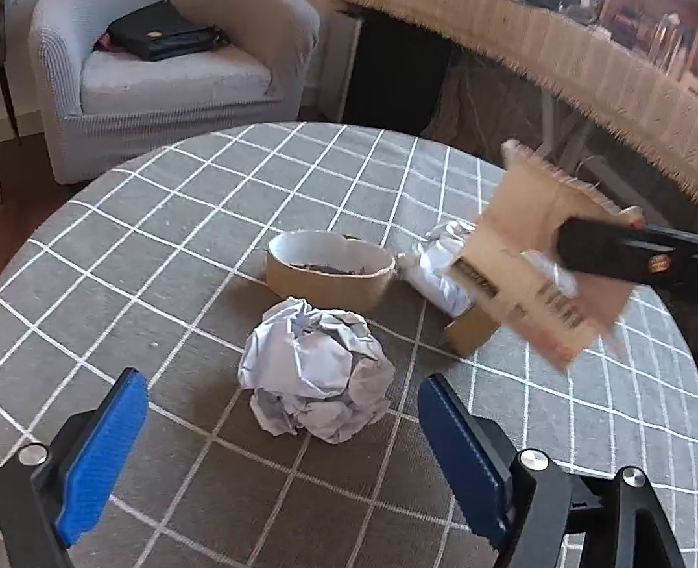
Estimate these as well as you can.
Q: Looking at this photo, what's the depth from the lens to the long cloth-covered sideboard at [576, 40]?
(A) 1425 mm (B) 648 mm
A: (B)
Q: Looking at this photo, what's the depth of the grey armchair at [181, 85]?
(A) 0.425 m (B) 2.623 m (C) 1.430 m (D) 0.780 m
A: (D)
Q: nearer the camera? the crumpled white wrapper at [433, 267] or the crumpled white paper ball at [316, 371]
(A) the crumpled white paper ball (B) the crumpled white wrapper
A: (A)
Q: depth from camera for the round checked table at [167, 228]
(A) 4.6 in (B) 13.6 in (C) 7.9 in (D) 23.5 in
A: (C)
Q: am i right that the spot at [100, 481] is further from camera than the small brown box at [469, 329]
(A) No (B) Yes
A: (A)
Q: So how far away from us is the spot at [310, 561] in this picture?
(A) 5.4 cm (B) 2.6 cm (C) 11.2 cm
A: (C)
